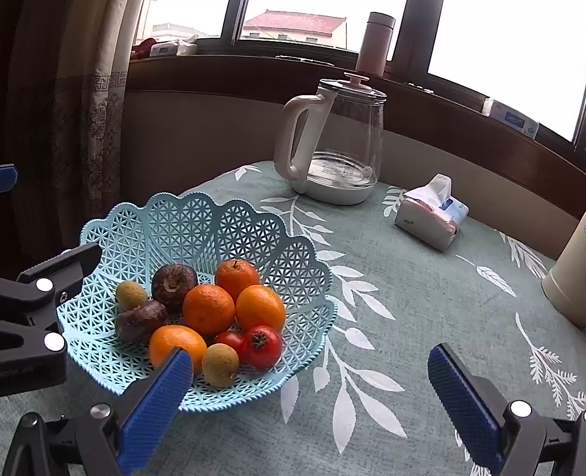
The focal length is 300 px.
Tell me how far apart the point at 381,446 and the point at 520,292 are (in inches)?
13.38

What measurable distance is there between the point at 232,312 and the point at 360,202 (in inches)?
13.63

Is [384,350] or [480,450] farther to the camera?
[384,350]

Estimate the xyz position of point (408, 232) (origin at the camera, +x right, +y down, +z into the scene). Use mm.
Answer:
(176, -11, 426)

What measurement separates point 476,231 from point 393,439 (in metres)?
0.446

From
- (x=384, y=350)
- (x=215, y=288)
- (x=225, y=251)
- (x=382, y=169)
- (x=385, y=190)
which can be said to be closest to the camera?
(x=215, y=288)

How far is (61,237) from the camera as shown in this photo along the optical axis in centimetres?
91.6

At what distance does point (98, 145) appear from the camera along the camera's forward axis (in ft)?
2.436

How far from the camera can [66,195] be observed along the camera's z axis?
859mm

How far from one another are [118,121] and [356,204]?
788 mm

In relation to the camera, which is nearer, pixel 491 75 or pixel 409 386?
pixel 409 386

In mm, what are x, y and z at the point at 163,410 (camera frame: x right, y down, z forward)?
(-44, 56, 79)

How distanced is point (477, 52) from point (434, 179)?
0.478 m

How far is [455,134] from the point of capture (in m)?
0.547

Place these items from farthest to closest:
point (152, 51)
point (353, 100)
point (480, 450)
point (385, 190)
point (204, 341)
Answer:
1. point (152, 51)
2. point (385, 190)
3. point (353, 100)
4. point (204, 341)
5. point (480, 450)

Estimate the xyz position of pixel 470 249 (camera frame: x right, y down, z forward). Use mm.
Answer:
(294, 13, 425)

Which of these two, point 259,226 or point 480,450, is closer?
point 480,450

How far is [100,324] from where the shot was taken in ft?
0.590

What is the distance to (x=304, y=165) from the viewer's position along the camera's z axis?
0.443 meters

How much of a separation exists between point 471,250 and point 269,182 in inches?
13.90

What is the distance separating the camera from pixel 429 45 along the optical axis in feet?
1.932

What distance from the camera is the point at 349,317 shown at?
0.262 m

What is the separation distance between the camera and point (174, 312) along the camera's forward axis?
0.716 ft
